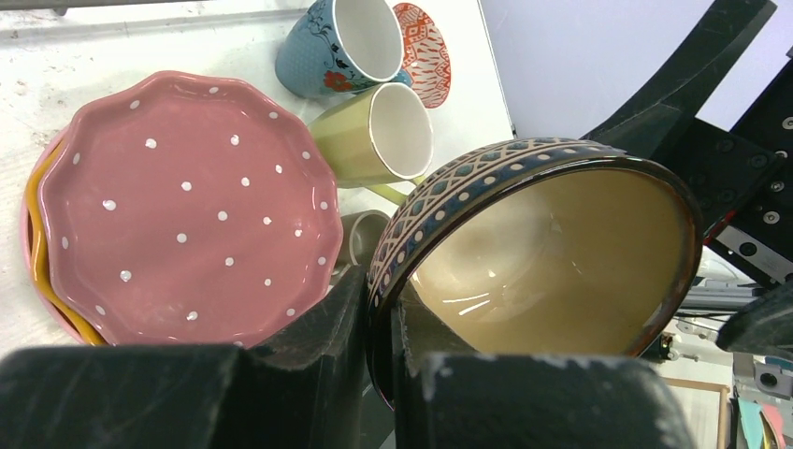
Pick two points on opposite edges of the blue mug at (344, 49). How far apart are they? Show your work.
Real span ~ 10.9 cm
Edges: (280, 49), (403, 49)
Apparent span = 403 - 280 = 123 px
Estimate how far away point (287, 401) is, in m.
0.05
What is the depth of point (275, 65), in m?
0.38
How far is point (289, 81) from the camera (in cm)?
37.4
